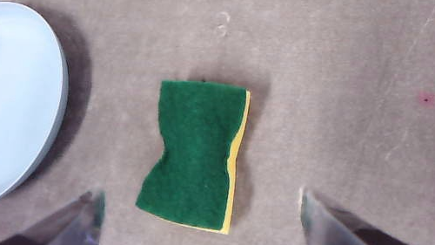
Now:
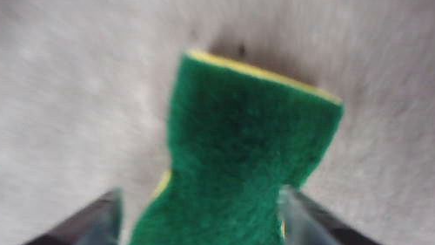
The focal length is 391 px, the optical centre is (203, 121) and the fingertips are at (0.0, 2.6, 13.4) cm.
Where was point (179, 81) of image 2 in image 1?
[161, 95]
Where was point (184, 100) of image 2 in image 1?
[164, 104]
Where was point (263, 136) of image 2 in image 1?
[205, 113]
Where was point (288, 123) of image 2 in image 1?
[217, 104]
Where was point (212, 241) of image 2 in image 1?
[184, 175]
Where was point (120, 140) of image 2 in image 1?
[139, 146]
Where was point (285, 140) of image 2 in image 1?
[218, 113]
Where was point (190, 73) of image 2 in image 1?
[165, 88]
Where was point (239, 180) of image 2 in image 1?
[195, 138]
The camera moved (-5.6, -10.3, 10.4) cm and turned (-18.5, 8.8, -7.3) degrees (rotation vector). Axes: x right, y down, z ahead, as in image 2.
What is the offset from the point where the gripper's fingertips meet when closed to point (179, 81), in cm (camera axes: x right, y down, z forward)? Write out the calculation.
Match in image 1: (161, 95)
Lens distortion: small
Without the rotation = (161, 95) rotated by (18.5, -8.8, 7.3) degrees = (105, -52)
Shift in y = -52 - 81 = -133 px
Pixels from centre = -52 - 121 = -173 px
Depth = (focal length × move down - pixels from centre × move ahead) / shift = (391 × (-10.3) - (-173) × 10.4) / (-133) = (-4027.3 - (-1799.2)) / (-133) = -2228.1 / (-133) = 16.8 cm
Right of the camera = (x - centre x) × depth / focal length = (179 - 203) × 16.8 / 391 = -1.0 cm
Down from the camera = (y - centre y) × depth / focal length = (81 - 121) × 16.8 / 391 = -1.7 cm
From the fingertips = (right, down, depth) - fingertips = (-1.0, -1.7, 16.8) - (0.0, 2.6, 13.4) = (-1.0, -4.3, 3.4) cm
If I closed now, would that point be between the fingertips? no
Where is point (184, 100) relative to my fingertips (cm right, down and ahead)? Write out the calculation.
Match in image 1: (164, 104)
Lens distortion: small
Without the rotation = (164, 104) rotated by (18.5, -8.8, 7.3) degrees = (108, -41)
Shift in y = -41 - 100 = -141 px
Pixels from centre = -41 - 121 = -162 px
Depth = (focal length × move down - pixels from centre × move ahead) / shift = (391 × (-10.3) - (-162) × 10.4) / (-141) = (-4027.3 - (-1684.8)) / (-141) = -2342.5 / (-141) = 16.6 cm
Right of the camera = (x - centre x) × depth / focal length = (184 - 203) × 16.6 / 391 = -0.8 cm
Down from the camera = (y - centre y) × depth / focal length = (100 - 121) × 16.6 / 391 = -0.9 cm
From the fingertips = (right, down, depth) - fingertips = (-0.8, -0.9, 16.6) - (0.0, 2.6, 13.4) = (-0.8, -3.5, 3.2) cm
If I closed now, would that point be between the fingertips? no
